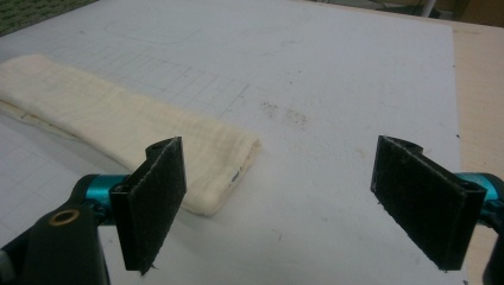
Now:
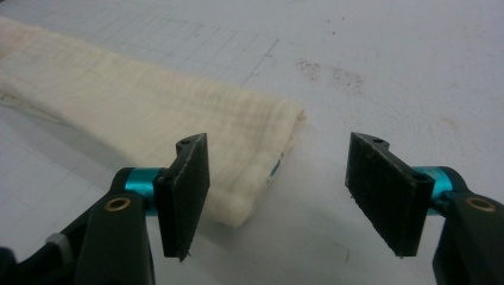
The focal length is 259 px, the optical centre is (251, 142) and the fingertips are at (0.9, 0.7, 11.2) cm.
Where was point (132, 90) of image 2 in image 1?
[134, 118]
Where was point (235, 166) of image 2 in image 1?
[208, 175]
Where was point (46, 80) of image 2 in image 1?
[65, 105]
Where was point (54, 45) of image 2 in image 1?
[70, 77]
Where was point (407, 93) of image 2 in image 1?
[336, 130]
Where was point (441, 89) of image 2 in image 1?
[359, 129]
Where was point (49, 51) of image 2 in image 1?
[66, 82]
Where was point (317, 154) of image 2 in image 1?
[268, 171]
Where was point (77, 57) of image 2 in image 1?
[90, 88]
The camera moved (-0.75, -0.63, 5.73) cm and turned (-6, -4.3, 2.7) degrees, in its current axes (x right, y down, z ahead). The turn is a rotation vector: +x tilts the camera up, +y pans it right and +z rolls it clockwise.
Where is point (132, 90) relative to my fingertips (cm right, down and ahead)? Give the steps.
Same point in image 1: (134, 118)
Lens distortion: small
Without the rotation = (134, 118) rotated by (6, 4.3, -2.7) degrees = (154, 96)
Parallax in x = 154 - 132 = 22 px
Pixels from centre = 154 - 251 = -97 px
Depth = (focal length * move right - pixels from centre * move ahead) / parallax = (259 * (-0.75) - (-97) * 5.73) / 22 = (-194.25 - (-555.81)) / 22 = 361.56 / 22 = 16.4 cm
Right of the camera = (x - centre x) * depth / focal length = (132 - 251) * 16.4 / 259 = -7.5 cm
Down from the camera = (y - centre y) * depth / focal length = (90 - 142) * 16.4 / 259 = -3.3 cm
Offset = (right, down, depth) - fingertips = (-7.5, -3.3, 16.4) - (0.9, 0.7, 11.2) = (-8.4, -4.0, 5.2) cm
Between the fingers? no
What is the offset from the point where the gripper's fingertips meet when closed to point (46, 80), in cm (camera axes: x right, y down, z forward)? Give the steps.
Same point in image 1: (65, 105)
Lens distortion: small
Without the rotation = (65, 105) rotated by (6, 4.3, -2.7) degrees = (88, 88)
Parallax in x = 88 - 46 = 42 px
Pixels from centre = 88 - 251 = -163 px
Depth = (focal length * move right - pixels from centre * move ahead) / parallax = (259 * (-0.75) - (-163) * 5.73) / 42 = (-194.25 - (-933.99)) / 42 = 739.74 / 42 = 17.6 cm
Right of the camera ~ -14.1 cm
Down from the camera ~ -4.3 cm
Offset = (right, down, depth) - fingertips = (-14.1, -4.3, 17.6) - (0.9, 0.7, 11.2) = (-15.0, -5.0, 6.4) cm
Between the fingers? no
